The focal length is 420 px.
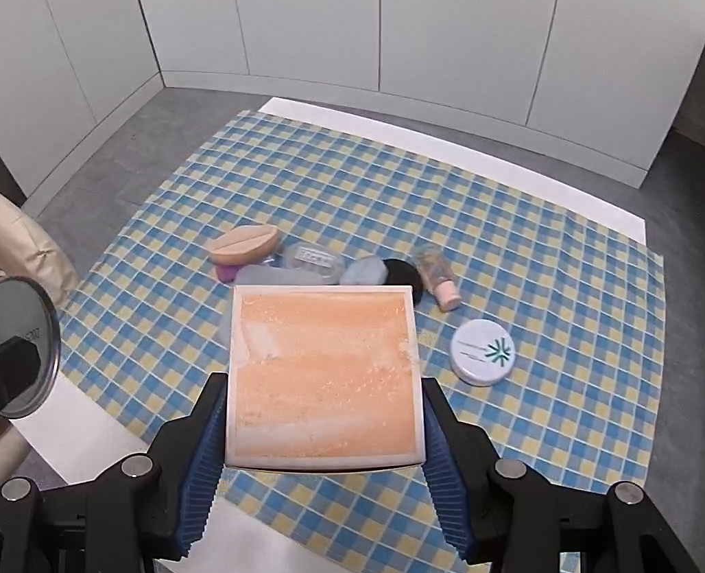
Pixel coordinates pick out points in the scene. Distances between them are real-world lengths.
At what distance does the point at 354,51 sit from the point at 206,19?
0.538 m

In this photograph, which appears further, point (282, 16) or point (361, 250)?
point (282, 16)

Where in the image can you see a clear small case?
(313, 260)

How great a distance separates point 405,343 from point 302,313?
28 millimetres

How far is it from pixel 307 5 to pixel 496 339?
1150 millimetres

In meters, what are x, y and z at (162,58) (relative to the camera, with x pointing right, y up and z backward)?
(-0.726, 0.893, -1.355)

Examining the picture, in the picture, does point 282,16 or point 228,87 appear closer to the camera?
point 282,16

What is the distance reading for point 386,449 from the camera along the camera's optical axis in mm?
98

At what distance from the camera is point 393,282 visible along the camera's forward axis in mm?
373

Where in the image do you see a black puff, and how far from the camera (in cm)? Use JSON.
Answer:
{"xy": [400, 273], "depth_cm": 38.1}

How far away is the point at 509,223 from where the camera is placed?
0.436 metres

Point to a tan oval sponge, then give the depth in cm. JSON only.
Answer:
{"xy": [245, 243], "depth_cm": 37.5}

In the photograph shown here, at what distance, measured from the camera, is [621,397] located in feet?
1.061

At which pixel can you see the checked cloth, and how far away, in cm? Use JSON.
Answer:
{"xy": [557, 269], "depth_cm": 40.0}

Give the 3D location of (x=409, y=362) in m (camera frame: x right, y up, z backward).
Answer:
(0.015, -0.020, -0.107)

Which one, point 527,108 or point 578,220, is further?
point 527,108

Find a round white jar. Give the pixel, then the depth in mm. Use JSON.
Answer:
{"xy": [483, 350], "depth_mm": 337}

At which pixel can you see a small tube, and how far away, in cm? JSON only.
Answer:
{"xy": [437, 277], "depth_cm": 37.6}

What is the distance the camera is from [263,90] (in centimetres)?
136.6

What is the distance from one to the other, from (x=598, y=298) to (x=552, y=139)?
96.6 cm

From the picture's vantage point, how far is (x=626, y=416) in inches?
12.32

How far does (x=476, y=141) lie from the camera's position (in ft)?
4.054

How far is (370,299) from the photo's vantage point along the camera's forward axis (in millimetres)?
114
